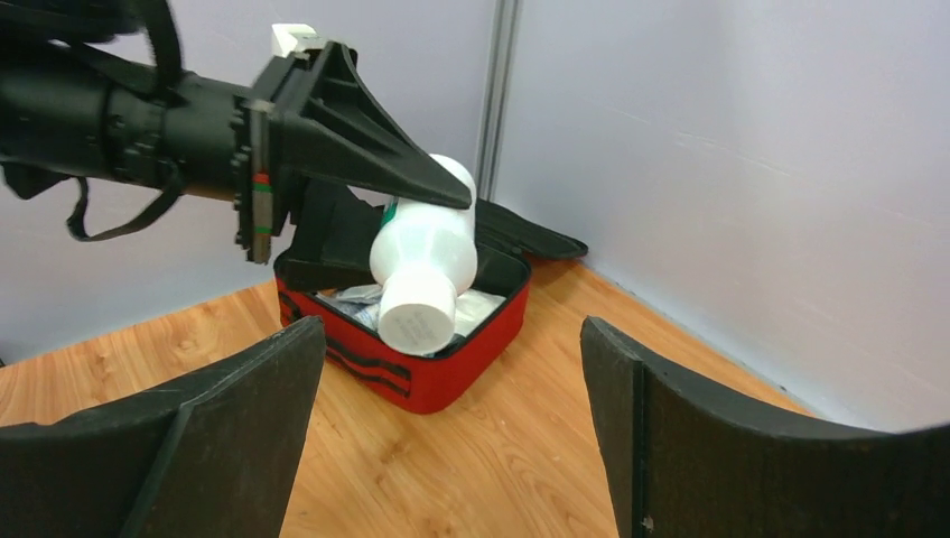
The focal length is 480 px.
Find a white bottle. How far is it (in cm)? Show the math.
Location: (424, 254)
Edges: (370, 255), (476, 255)
Size in the image = 476 - 370 = 106 px
Physical size ≈ 4.5 cm
Depth = focal length * physical size / size in the image = 480 * 4.5 / 106 = 20.4 cm
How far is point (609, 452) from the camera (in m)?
0.120
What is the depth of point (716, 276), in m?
0.628
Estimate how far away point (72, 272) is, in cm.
54.7
